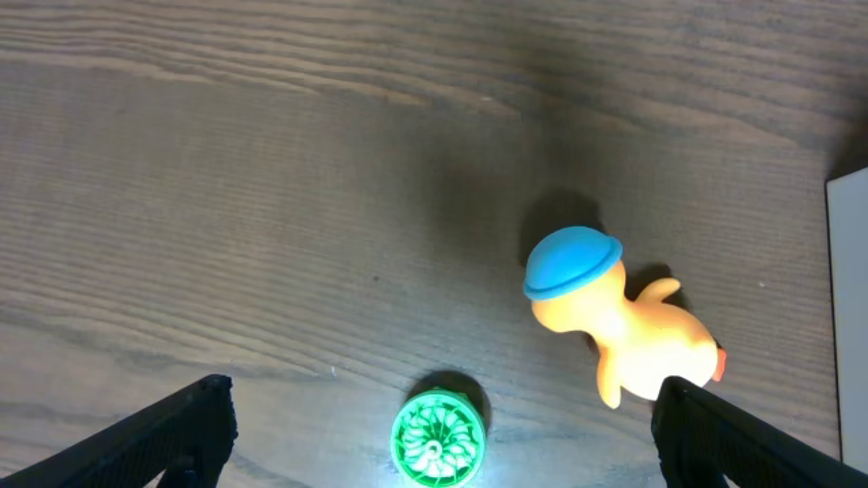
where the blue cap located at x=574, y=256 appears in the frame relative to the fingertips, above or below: above
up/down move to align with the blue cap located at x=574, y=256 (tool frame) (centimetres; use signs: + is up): -2.7
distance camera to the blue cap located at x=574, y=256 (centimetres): 21.3
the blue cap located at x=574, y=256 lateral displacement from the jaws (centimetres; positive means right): 6.7
